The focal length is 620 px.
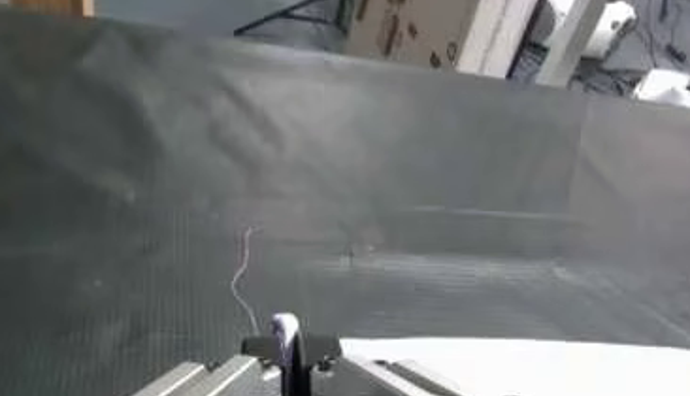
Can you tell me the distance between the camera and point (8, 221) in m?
0.24

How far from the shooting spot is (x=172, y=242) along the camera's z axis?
10.07 inches

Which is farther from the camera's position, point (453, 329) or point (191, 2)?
point (191, 2)

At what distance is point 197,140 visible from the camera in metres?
0.32

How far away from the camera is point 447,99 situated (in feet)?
1.39

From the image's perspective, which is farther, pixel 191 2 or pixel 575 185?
pixel 191 2

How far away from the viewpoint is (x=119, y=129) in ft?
1.01

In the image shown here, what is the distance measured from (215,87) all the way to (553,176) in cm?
20.4

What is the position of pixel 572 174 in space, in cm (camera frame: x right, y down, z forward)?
(13.2, -1.4, 38.4)

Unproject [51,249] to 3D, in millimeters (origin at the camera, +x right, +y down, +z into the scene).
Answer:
(-117, 21, 235)

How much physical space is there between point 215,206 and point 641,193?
257mm

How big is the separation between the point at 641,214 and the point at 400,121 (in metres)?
0.14

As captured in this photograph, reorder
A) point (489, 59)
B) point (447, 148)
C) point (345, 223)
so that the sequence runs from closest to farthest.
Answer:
point (345, 223)
point (447, 148)
point (489, 59)

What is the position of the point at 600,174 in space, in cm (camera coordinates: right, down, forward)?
(15.1, -1.4, 39.3)

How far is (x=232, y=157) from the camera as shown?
12.31 inches

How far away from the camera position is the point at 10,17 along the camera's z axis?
1.194 feet

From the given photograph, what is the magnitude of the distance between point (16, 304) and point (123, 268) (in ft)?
0.14

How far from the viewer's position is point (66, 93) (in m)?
0.32

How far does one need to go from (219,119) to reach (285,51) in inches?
4.04

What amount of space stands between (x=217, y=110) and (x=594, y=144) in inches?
9.64

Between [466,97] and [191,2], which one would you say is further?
[191,2]

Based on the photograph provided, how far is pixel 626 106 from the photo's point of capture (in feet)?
1.59

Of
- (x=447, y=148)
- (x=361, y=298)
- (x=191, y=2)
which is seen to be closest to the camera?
(x=361, y=298)
